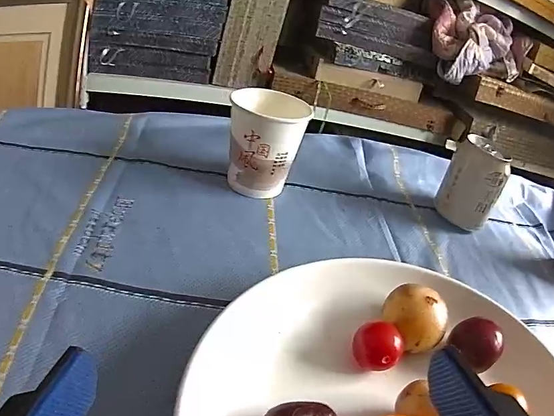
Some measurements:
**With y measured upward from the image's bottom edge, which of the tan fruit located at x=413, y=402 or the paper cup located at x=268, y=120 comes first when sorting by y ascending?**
the tan fruit

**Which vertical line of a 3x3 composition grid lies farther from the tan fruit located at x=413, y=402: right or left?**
left

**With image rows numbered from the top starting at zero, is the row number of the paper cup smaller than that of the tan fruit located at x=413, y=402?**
yes

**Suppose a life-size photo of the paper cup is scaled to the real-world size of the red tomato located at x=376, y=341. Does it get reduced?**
yes

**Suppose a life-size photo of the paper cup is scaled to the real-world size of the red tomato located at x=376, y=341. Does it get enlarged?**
no

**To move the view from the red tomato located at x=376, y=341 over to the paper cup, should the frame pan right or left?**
left

